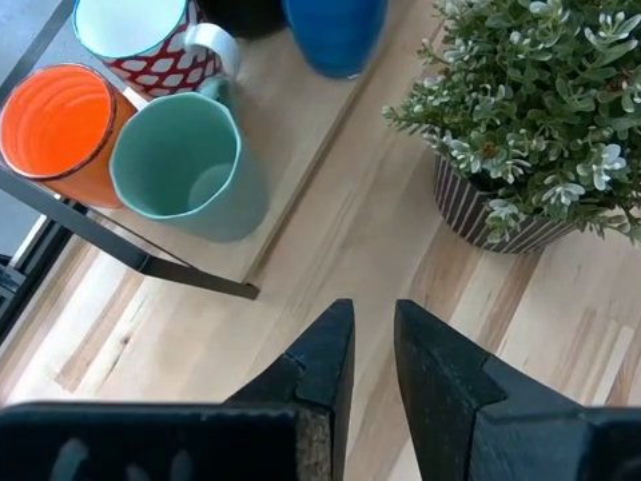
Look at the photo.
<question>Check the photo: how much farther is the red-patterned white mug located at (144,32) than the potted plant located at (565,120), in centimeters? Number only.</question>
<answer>10.4</answer>
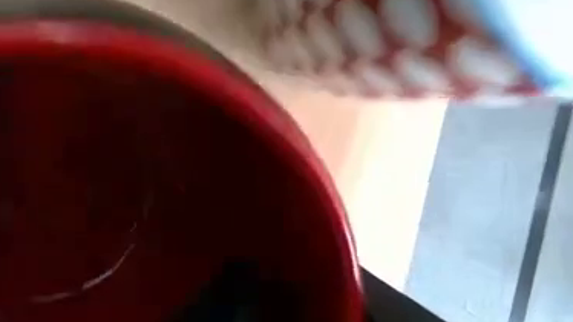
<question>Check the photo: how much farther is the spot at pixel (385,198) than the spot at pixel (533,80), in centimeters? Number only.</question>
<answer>11.0</answer>
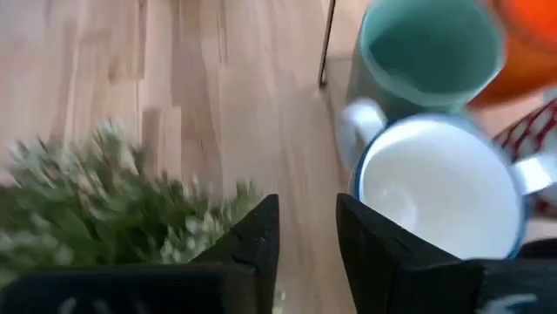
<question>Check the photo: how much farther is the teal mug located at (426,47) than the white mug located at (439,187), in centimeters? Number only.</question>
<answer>8.2</answer>
